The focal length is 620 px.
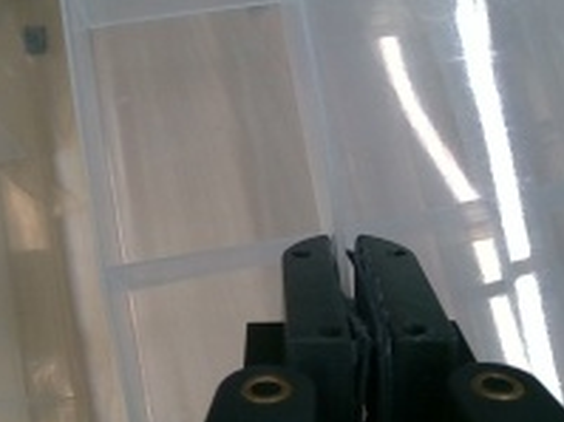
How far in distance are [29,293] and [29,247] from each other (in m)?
0.02

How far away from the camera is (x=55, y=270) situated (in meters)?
0.30

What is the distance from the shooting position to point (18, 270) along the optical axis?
29.5 cm

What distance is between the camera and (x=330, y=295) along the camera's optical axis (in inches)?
3.58

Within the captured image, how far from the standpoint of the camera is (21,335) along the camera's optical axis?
0.29 meters

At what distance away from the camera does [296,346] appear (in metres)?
0.08

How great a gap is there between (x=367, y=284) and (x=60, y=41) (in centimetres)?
28.5

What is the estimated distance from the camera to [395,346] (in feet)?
0.26

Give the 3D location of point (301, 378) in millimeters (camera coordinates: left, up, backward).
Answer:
(-2, -20, -72)

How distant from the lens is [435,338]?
78mm

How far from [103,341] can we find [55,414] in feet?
0.13

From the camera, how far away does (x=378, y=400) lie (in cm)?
8.1

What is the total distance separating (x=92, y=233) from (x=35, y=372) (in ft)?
0.23

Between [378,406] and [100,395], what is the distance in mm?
230

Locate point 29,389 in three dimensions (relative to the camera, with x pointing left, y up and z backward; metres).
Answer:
(0.116, -0.082, -0.279)

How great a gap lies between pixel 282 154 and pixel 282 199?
2.3 cm

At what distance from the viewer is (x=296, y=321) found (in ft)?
0.27

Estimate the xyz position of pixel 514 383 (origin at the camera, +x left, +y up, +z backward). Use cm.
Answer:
(-2.7, -2.0, -7.0)
